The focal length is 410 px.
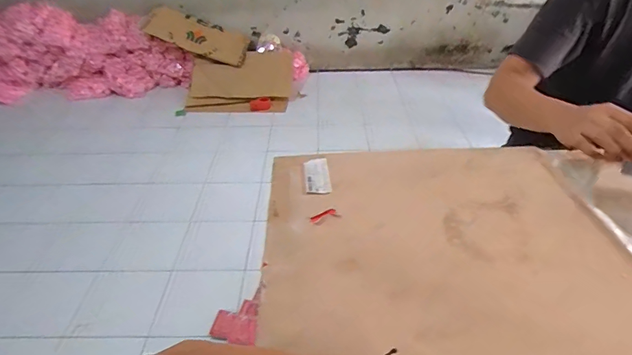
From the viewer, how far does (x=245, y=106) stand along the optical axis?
2877 millimetres

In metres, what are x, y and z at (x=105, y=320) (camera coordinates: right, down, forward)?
(-0.893, 0.607, 1.737)

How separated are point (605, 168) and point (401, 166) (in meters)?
0.281

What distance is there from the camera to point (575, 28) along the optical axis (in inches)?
35.50

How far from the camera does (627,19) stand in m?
0.886

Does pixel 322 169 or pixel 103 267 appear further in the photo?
pixel 103 267

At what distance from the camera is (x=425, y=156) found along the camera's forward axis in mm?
717

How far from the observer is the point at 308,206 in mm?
604

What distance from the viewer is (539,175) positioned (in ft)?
2.112

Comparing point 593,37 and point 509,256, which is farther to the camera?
point 593,37

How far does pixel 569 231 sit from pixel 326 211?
1.062 ft

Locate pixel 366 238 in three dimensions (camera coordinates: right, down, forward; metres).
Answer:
(0.067, 0.082, 0.550)

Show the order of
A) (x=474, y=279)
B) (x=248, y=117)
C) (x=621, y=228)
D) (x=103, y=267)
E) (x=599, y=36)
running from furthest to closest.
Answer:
(x=248, y=117)
(x=103, y=267)
(x=599, y=36)
(x=621, y=228)
(x=474, y=279)

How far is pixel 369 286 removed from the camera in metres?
0.492

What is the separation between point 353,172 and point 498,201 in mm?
225

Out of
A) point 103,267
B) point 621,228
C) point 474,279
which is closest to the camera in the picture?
point 474,279

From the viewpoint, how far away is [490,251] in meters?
0.521

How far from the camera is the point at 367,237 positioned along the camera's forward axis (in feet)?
1.811

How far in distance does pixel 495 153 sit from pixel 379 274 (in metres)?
0.351

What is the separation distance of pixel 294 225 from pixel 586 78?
81.3 centimetres

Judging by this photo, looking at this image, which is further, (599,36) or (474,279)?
(599,36)

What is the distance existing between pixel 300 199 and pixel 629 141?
0.454 m

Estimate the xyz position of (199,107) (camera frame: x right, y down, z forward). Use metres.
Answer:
(-0.796, -0.479, 2.794)
